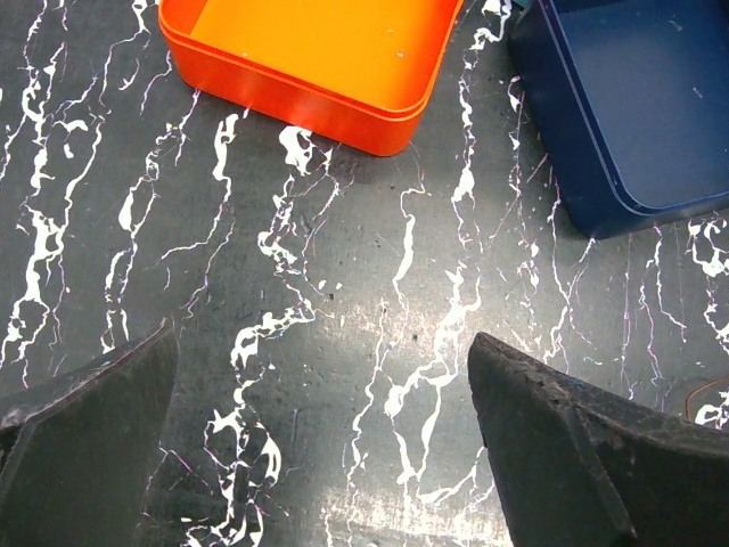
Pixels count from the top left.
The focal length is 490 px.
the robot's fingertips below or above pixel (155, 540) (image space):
above
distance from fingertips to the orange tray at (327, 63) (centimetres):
28.5
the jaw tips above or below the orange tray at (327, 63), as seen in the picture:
below
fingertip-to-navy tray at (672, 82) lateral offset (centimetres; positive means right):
27.2
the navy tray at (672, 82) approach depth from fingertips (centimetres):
27.9
